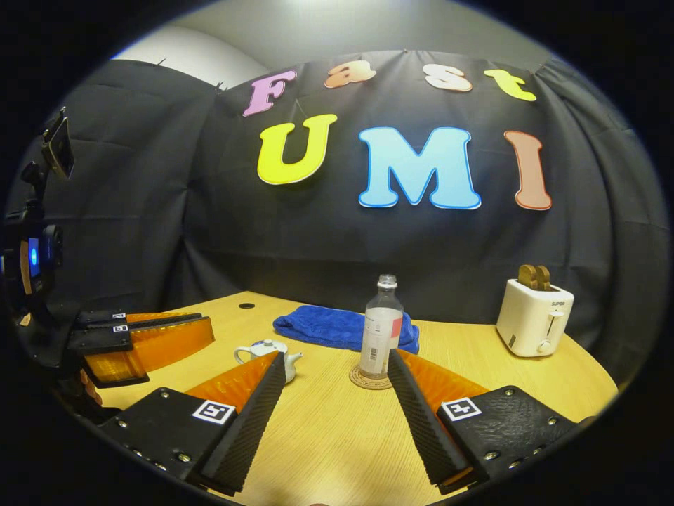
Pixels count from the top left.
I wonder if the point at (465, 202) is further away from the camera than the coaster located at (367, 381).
yes

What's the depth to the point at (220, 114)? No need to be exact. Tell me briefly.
It's about 0.80 m away.

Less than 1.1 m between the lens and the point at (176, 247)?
yes

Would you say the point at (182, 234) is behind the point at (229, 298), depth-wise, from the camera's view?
yes

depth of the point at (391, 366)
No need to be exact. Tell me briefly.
That's 0.13 m.

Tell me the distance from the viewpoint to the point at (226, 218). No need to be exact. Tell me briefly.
About 0.80 m.

